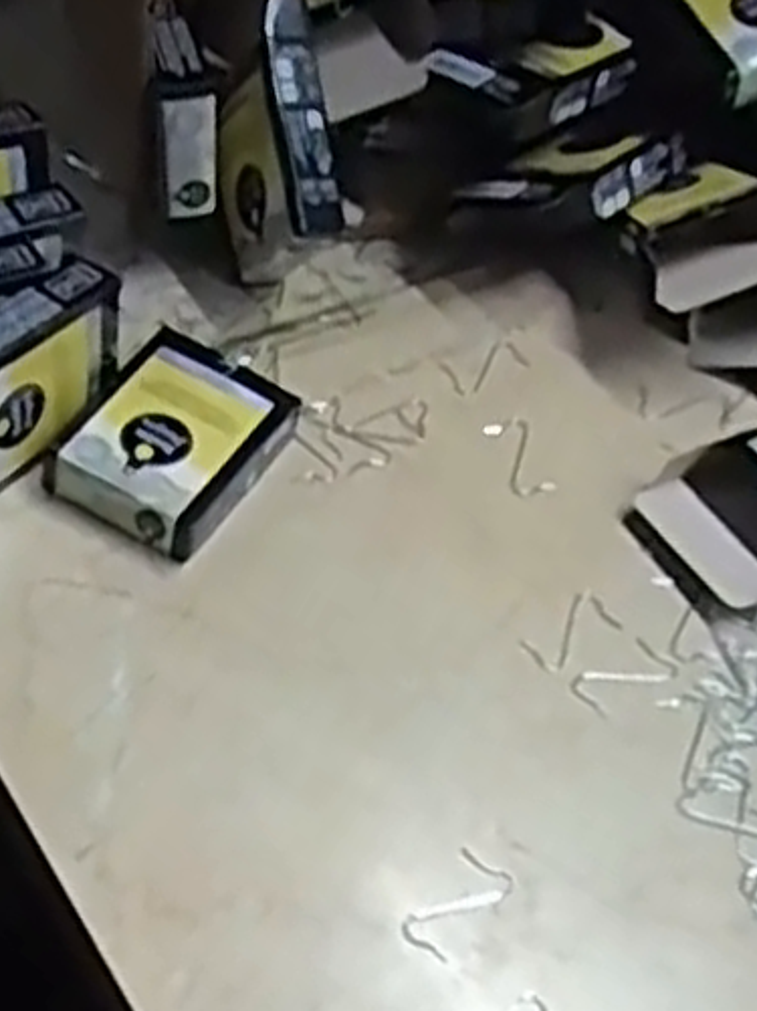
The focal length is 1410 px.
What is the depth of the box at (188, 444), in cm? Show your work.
Edges: (241, 365), (108, 524)
Physical span ≈ 6.9 cm
Span in pixels = sqrt((241 - 108)^2 + (524 - 365)^2) = 207 px
Depth = focal length * physical span / span in pixels = 1410 * 6.9 / 207 = 47.0 cm
